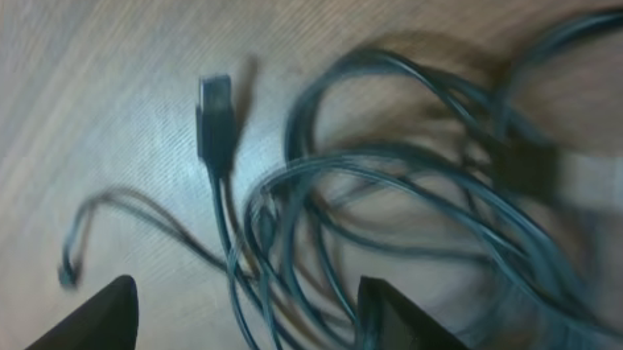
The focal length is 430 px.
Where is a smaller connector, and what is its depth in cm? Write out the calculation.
Location: (214, 110)
Opposite edges: (217, 75), (217, 177)
Size in the image = 177 - 75 = 102 px
Real size ≈ 4.5 cm
Distance = focal length · real size / size in the image = 430 · 4.5 / 102 = 19.0 cm
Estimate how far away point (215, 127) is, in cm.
18.3
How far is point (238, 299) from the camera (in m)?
0.208
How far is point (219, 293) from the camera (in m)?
0.213
